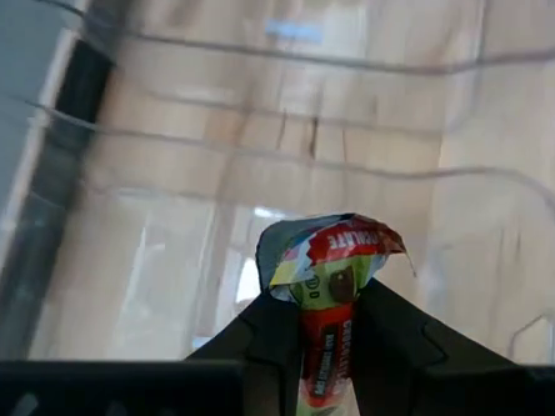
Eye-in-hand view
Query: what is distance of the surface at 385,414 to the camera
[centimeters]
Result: 7.0
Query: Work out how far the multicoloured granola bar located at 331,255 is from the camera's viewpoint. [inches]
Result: 3.3
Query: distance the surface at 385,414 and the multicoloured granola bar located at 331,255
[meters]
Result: 0.031
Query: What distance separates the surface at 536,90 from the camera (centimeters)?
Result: 25.5
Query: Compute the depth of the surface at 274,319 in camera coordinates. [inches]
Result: 2.9
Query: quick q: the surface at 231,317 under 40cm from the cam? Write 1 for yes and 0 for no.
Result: 1
